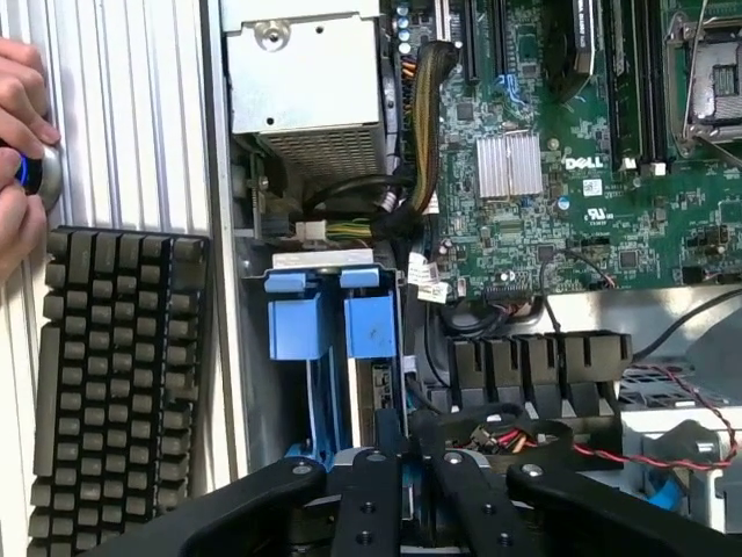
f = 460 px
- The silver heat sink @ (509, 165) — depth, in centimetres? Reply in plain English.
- Relative to the camera, the silver heat sink @ (509, 165) sits at a depth of 32 centimeters.
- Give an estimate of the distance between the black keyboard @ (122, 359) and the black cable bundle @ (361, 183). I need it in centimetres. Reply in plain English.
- The direct distance between the black keyboard @ (122, 359) and the black cable bundle @ (361, 183) works out to 23 centimeters.
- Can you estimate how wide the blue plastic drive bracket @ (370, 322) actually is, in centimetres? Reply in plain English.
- Width-wise, the blue plastic drive bracket @ (370, 322) comes in at 2 centimeters.
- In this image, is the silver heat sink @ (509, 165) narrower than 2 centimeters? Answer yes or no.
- No.
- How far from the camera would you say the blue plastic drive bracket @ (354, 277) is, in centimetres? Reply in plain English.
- In this image, the depth of the blue plastic drive bracket @ (354, 277) is roughly 20 centimeters.
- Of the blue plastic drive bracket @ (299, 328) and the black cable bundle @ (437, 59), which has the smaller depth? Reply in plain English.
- Between the blue plastic drive bracket @ (299, 328) and the black cable bundle @ (437, 59), the one more in the foreground is the blue plastic drive bracket.
